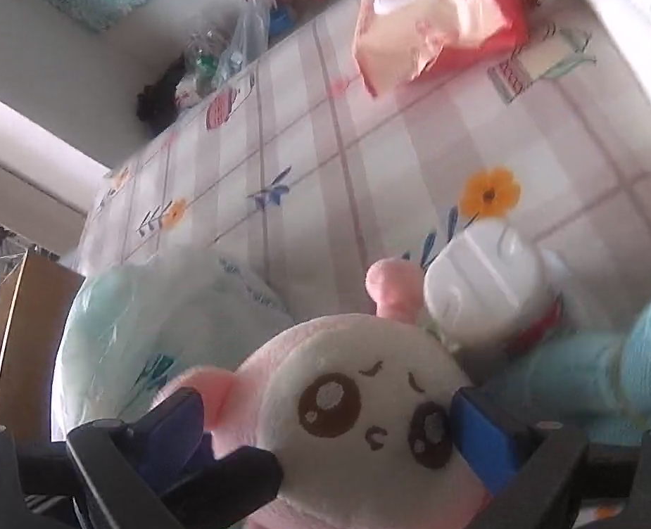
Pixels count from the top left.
Compared with the point at <521, 256>, is the bed at <387, 162> farther from the camera?
Answer:
yes
The point at <540, 72> nearer to the lens than the point at <544, 399>?
Answer:
no
Is the point at <41, 291> nearer the camera than the point at <274, 15>, or is it the reverse?
Answer:
point at <41, 291>
Please tell me the depth of the point at <5, 353> as seen from the camera. Measure in cm.
Answer:
38.9
How far does the point at <384, 60> lie from the point of view of this shot in cm?
Answer:
34.2
Checking: how far is the point at <540, 72> from the bed at <387, 162> in cm?
Answer:
12.0
